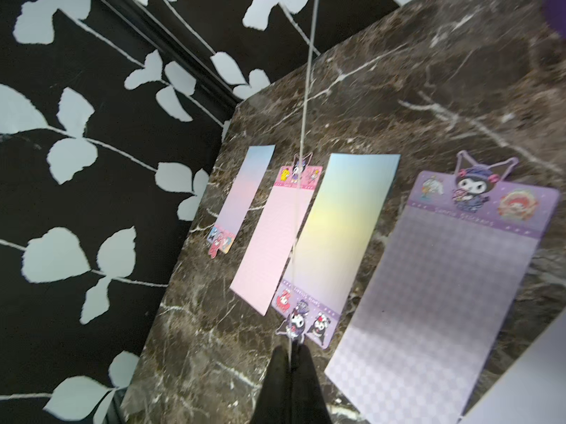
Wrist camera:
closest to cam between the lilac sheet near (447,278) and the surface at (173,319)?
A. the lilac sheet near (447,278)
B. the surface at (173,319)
A
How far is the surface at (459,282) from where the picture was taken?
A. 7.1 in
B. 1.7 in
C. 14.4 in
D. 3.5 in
A
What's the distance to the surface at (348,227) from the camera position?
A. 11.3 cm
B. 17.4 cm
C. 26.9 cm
C
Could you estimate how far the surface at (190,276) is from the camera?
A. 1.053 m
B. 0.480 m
B
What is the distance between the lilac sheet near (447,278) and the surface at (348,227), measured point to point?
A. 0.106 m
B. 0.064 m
A
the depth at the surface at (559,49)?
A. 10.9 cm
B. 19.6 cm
B
